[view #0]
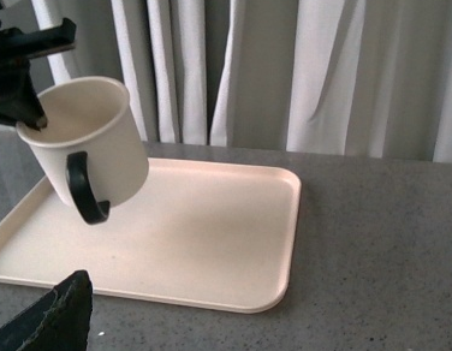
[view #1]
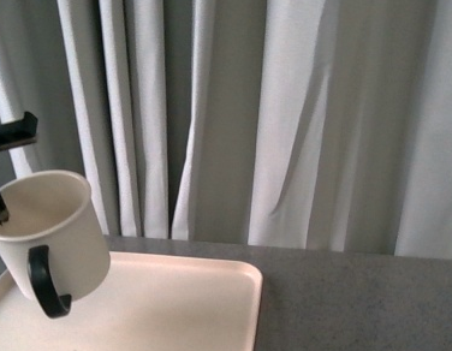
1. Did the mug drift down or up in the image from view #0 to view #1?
down
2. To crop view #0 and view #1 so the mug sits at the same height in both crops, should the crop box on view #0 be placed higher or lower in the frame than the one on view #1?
higher
